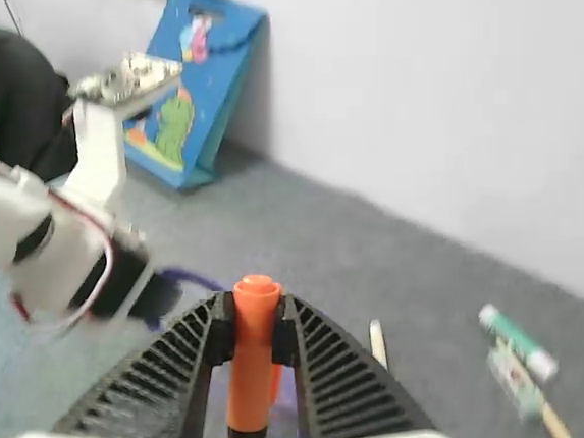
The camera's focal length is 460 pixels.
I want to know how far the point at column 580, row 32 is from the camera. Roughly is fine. 41 cm
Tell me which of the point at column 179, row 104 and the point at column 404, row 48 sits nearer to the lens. the point at column 404, row 48
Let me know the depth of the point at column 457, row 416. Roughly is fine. 39 cm
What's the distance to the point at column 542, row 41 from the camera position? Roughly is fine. 43 cm
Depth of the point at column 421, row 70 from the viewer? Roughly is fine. 52 cm
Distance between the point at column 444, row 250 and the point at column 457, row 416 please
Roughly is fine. 21 cm
